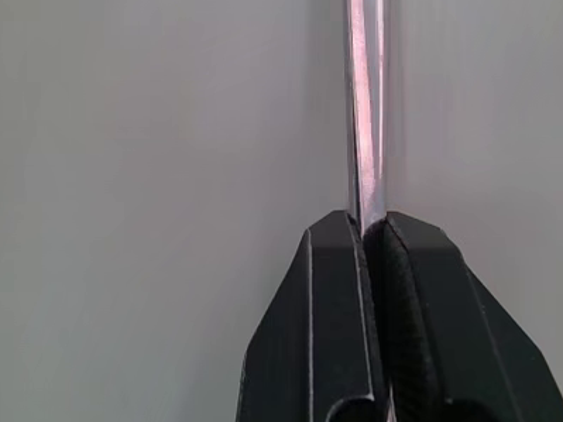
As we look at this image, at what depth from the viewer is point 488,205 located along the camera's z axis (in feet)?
0.335

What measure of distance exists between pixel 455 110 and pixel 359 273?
0.154 ft

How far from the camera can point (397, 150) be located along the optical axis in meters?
0.105

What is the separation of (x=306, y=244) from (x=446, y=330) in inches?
0.90

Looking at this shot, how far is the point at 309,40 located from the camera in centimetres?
11.2

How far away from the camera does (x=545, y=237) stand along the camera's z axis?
101mm

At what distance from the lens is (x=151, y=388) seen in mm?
105

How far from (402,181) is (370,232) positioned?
0.67 inches

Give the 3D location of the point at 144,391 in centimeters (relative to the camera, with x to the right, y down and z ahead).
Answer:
(-2.5, 3.4, 10.6)

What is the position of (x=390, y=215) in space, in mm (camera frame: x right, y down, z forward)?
(17, 1, 87)

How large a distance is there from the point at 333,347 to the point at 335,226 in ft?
0.078

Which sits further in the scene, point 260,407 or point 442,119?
point 442,119

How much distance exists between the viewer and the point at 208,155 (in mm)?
111

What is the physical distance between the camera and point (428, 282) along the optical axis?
0.231 feet

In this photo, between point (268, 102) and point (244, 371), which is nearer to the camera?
point (244, 371)

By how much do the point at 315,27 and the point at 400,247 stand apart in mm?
56

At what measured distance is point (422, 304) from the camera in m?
0.068

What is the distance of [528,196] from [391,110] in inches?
1.16

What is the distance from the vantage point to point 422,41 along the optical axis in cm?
10.7

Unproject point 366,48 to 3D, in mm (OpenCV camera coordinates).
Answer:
(17, -32, 108)

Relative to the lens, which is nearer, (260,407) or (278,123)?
(260,407)
